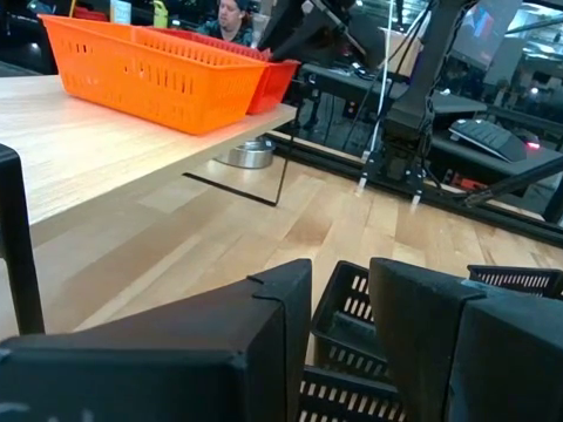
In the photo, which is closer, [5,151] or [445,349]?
[445,349]

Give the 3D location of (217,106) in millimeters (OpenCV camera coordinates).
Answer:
(-53, -88, 322)

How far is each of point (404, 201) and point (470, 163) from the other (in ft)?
1.31

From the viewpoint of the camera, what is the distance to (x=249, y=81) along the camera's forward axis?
1.161 ft

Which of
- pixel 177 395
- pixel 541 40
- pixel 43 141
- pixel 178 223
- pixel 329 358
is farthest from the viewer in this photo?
pixel 541 40

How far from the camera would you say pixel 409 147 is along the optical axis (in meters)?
0.70

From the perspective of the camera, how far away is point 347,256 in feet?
1.71

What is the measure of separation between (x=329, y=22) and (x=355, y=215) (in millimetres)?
350

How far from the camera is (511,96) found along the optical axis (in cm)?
243.6

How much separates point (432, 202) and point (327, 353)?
0.61m

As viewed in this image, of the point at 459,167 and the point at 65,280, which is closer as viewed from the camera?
the point at 65,280

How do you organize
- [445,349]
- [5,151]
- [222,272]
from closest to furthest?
[445,349] < [5,151] < [222,272]

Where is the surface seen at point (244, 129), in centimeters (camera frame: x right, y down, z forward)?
(-3.6, -8.0, 37.8)

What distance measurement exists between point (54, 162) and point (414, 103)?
2.008 feet

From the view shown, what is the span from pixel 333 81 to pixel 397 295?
1143 mm

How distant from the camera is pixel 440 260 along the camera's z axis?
57.3 cm

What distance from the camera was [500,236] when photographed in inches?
29.62

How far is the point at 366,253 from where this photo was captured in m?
0.54

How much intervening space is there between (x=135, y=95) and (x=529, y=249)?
2.461 feet

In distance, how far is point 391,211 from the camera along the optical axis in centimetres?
73.4

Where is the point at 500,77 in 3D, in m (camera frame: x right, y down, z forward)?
(1.456, -0.886, 2.426)

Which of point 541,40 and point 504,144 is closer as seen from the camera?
point 504,144

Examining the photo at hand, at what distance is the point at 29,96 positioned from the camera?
0.32 m
